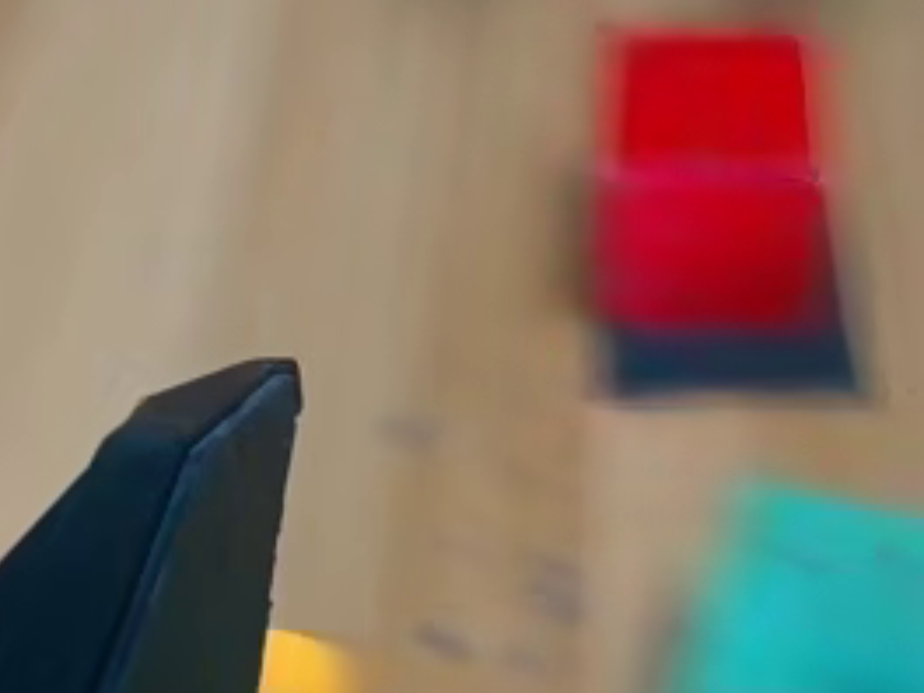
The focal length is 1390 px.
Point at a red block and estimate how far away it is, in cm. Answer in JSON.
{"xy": [708, 183], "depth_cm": 24.4}
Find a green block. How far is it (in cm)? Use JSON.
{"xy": [841, 691], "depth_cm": 17.8}
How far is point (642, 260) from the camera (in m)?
0.259
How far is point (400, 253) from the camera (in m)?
0.289
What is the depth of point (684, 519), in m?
0.244
